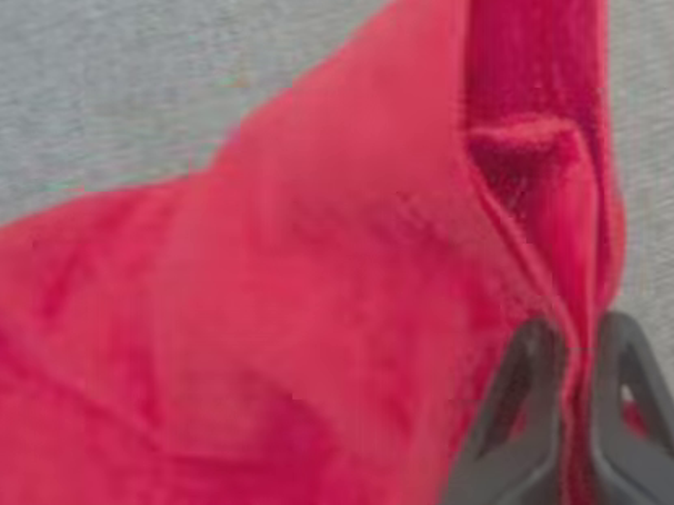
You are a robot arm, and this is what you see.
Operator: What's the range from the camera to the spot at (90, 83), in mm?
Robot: 215
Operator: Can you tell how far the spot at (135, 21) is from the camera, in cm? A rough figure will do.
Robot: 22
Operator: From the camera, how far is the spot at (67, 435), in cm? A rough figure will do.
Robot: 17
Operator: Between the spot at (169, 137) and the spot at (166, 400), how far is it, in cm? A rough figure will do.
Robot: 7
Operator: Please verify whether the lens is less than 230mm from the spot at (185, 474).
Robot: Yes.
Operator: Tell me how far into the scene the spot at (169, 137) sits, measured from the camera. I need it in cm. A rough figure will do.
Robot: 21
